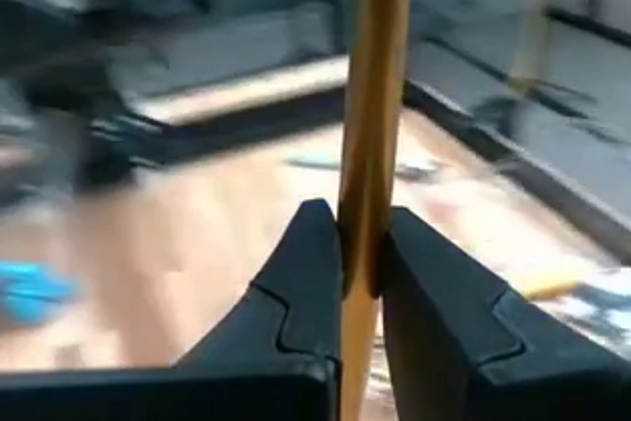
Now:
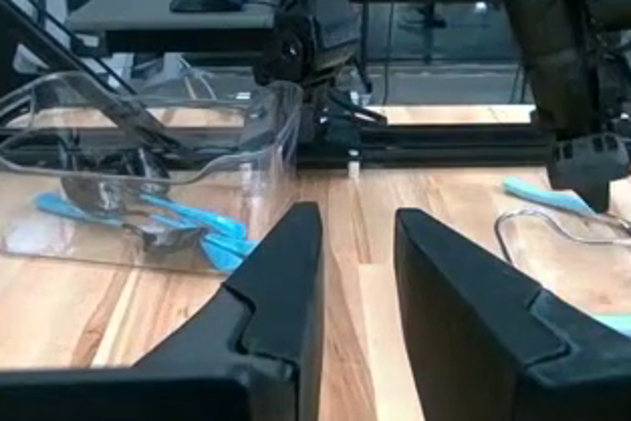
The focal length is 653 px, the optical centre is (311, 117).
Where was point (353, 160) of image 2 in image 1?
[138, 166]
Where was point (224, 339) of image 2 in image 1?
on the gripper
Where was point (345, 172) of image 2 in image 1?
[134, 181]
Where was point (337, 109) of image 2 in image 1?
[114, 120]
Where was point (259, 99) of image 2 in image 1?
[31, 128]
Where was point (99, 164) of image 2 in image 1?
out of view
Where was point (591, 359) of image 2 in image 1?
on the gripper
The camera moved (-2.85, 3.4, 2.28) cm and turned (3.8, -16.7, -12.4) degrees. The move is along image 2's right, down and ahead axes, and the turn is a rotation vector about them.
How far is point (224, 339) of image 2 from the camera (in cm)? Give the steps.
Same point in image 1: it moves with the camera, so can't triangulate
Depth by eye ≈ 6.2 cm
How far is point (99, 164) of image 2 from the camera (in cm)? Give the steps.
Same point in image 1: out of view, so can't triangulate
Depth by eye ≈ 62.6 cm
